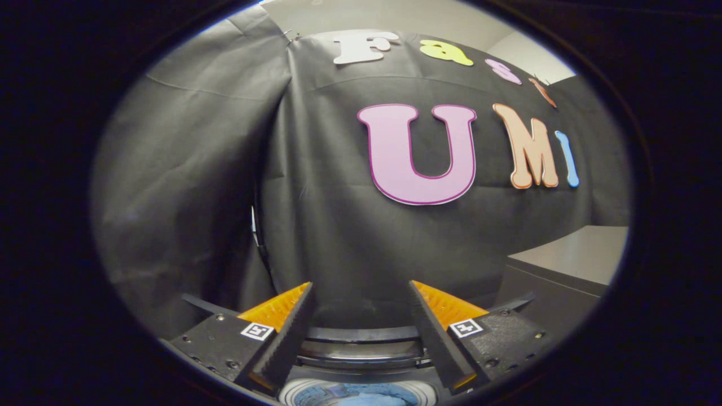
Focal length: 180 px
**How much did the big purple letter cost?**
Can't tell from the photo.

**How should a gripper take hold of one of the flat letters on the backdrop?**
Gently by its edges, without bending it.

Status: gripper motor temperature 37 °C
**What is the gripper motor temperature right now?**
The gripper motor temperature is 37 °C.

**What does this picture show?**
A fisheye view past two gripper fingers shows a dark fabric backdrop with colourful letters on it and a grey box-shaped surface at the right.

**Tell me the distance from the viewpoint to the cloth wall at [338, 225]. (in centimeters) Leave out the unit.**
43.8

